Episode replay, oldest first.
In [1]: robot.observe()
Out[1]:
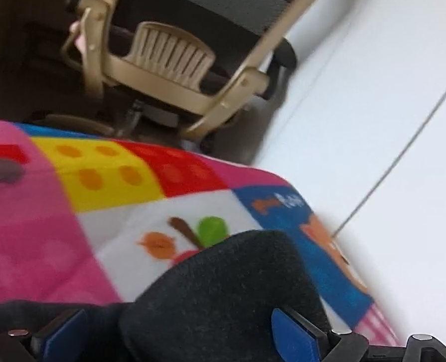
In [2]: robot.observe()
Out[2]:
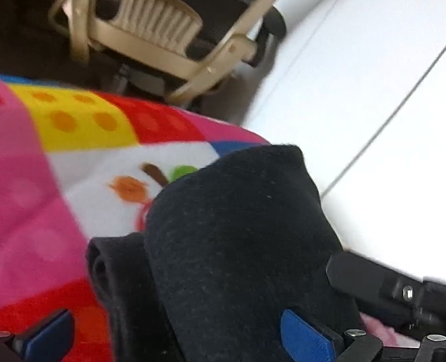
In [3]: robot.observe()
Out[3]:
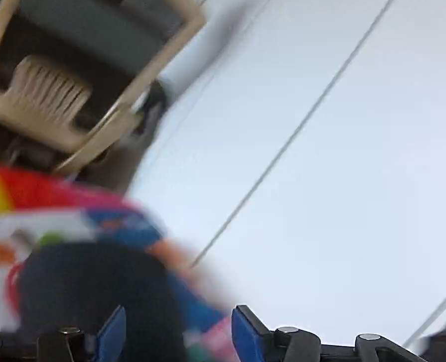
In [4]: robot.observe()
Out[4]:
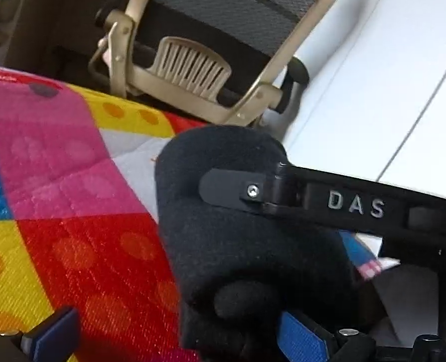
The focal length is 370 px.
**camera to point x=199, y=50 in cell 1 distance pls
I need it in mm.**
840

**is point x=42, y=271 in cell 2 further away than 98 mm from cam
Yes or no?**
yes

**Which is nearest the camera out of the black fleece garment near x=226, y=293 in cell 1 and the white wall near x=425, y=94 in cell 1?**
black fleece garment

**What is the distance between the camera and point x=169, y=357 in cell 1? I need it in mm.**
125

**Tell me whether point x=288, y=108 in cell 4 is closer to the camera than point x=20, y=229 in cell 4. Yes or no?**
no

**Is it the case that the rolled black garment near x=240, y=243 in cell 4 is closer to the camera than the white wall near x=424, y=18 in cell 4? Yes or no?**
yes

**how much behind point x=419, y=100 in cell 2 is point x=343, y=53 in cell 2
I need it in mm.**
193

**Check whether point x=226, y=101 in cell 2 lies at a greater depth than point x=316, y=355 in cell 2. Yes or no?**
yes

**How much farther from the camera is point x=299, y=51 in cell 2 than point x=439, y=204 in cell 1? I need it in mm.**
377

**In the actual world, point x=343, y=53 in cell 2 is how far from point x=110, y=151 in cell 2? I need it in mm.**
596

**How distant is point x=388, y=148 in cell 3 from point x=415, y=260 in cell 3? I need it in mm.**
161

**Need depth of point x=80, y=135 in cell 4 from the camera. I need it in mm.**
267

